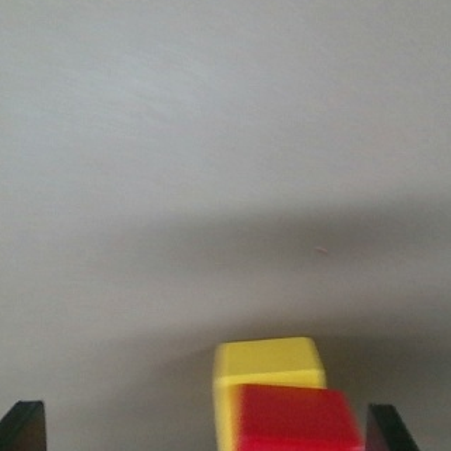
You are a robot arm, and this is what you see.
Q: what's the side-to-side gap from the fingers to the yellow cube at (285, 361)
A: Should be 1.3 in right.
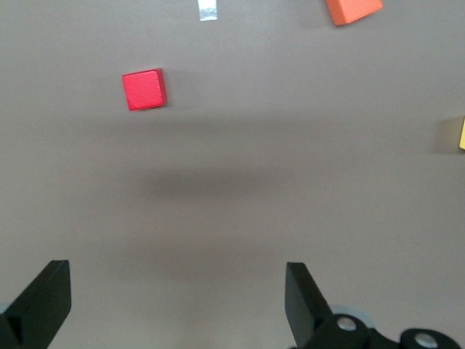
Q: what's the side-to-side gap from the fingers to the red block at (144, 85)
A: Should be 2.7 in left.
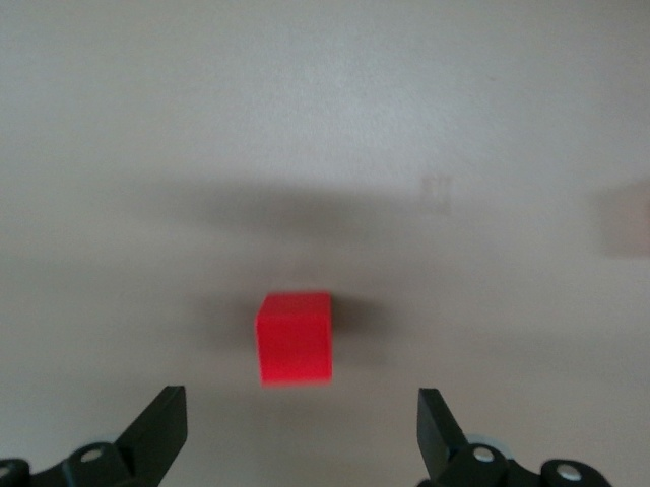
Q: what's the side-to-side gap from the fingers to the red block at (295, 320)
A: Should be 0.4 in left.
